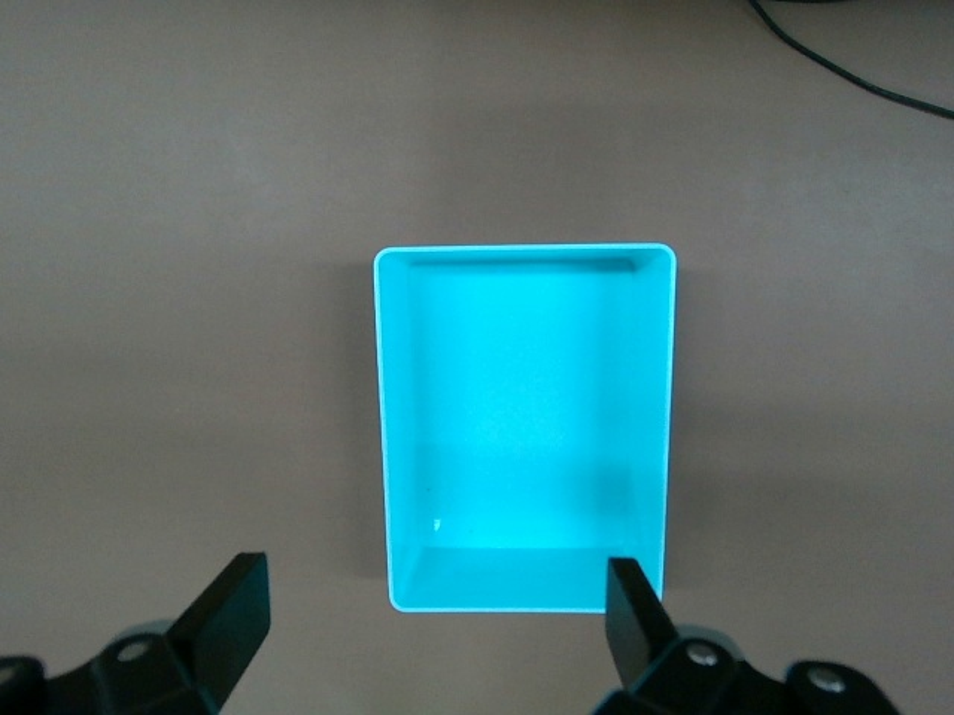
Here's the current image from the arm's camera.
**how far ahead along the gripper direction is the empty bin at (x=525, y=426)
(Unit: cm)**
~41.1 centimeters

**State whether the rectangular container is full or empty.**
Essentially empty

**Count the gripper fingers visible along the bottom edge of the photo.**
There are two gripper fingers visible.

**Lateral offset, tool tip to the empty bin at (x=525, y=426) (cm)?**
Right: 5.9 centimeters

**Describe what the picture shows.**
A bright blue rectangular tray sits on a plain grey-brown surface, with two black gripper fingers at the bottom and a dark cable in the top right corner.

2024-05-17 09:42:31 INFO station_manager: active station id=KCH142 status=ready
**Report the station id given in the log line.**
KCH142

